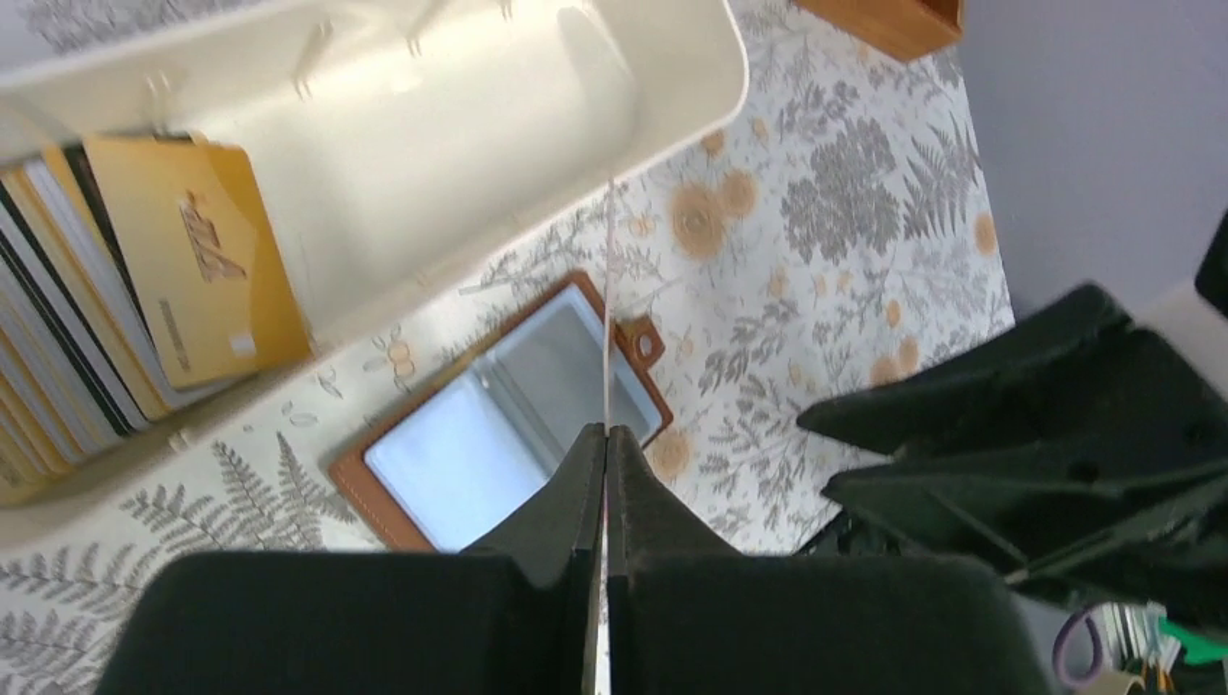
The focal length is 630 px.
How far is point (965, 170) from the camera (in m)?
0.565
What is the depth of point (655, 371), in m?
0.359
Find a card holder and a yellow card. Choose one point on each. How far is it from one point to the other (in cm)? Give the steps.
Card holder: pixel (637, 339), depth ≈ 33.0 cm
Yellow card: pixel (181, 194), depth ≈ 21.7 cm
Offset in the image plane ≈ 17.1 cm
Depth offset = 33.0 − 21.7 = 11.3 cm
Total distance = √(offset in the image plane² + depth offset²) = √(17.1² + 11.3²) = 20.5 cm
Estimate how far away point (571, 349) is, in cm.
31.5
